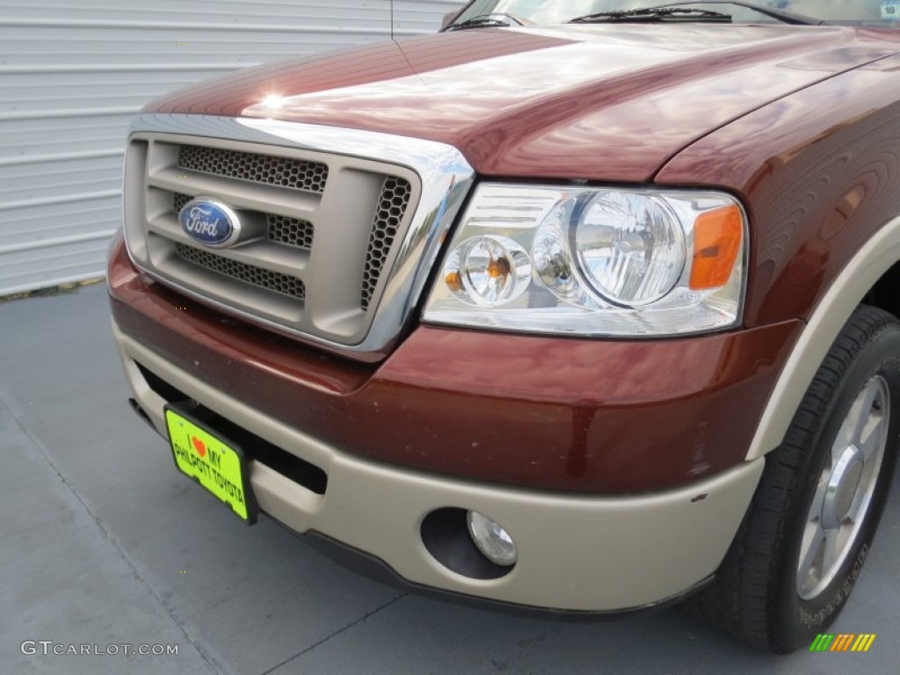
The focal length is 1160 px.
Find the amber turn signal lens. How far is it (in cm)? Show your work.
Position in the image: (715, 247)
Edges: (702, 290), (727, 206)
Span in pixels = sqrt((727 - 702)^2 + (290 - 206)^2) = 88 px
True span ≈ 13.1 cm
Depth = focal length * true span / span in pixels = 1160 * 13.1 / 88 = 172.7 cm
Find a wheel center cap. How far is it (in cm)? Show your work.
Position in the image: (842, 488)
Edges: (828, 529), (856, 446)
Span in pixels = sqrt((856 - 828)^2 + (529 - 446)^2) = 88 px
True span ≈ 16.3 cm
Depth = focal length * true span / span in pixels = 1160 * 16.3 / 88 = 214.9 cm
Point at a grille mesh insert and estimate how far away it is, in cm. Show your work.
Position in the image: (256, 166)
Edges: (178, 156), (328, 177)
Span in pixels = sqrt((328 - 178)^2 + (177 - 156)^2) = 151 px
True span ≈ 26.7 cm
Depth = focal length * true span / span in pixels = 1160 * 26.7 / 151 = 205.1 cm
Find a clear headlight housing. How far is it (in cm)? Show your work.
Position in the image: (593, 262)
Edges: (442, 264), (744, 257)
Span in pixels = sqrt((744 - 442)^2 + (264 - 257)^2) = 302 px
True span ≈ 46.1 cm
Depth = focal length * true span / span in pixels = 1160 * 46.1 / 302 = 177.1 cm
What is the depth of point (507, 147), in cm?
181.7
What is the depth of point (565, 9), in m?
2.878
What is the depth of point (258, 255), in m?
2.024
